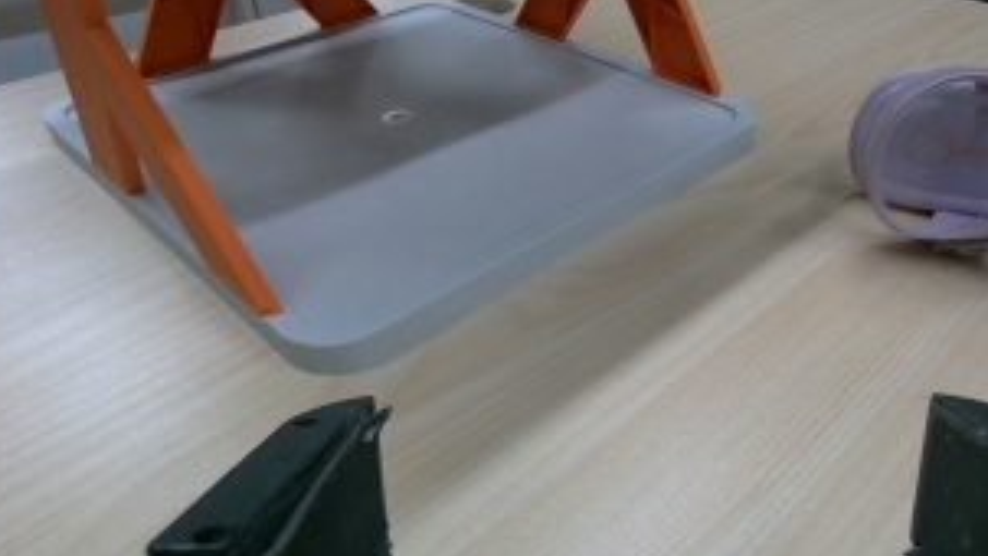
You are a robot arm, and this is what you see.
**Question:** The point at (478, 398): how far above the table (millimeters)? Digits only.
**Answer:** 0

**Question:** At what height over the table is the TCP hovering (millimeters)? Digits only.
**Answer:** 66

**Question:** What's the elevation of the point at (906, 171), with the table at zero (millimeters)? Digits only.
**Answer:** 20

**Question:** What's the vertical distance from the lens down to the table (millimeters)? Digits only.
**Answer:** 150

